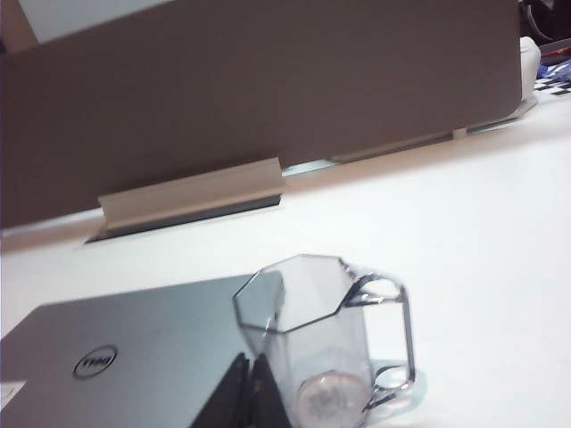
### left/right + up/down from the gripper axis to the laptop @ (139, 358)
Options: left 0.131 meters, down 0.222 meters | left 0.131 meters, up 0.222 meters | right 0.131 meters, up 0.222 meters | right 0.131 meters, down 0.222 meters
left 0.131 meters, down 0.222 meters

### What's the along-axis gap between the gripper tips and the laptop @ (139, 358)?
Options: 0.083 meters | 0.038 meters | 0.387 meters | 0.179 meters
0.179 meters

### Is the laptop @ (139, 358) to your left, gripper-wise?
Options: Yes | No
Yes

